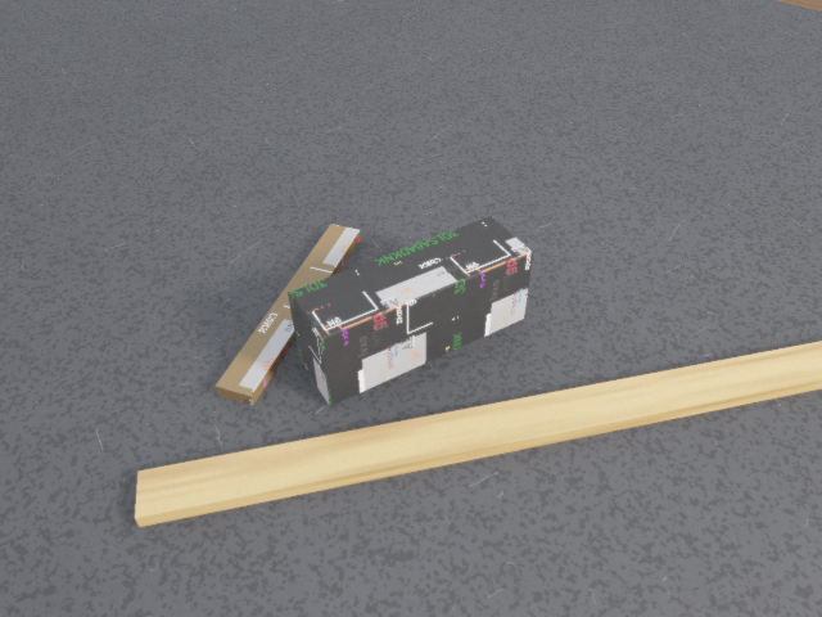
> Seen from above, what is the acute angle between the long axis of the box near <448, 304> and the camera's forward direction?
Approximately 60°
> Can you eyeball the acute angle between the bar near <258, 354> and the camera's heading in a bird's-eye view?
Approximately 20°
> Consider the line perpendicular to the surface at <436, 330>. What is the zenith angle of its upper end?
Approximately 90°
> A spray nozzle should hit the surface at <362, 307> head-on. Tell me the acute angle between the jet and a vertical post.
Approximately 0°
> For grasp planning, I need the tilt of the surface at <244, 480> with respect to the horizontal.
Approximately 0°
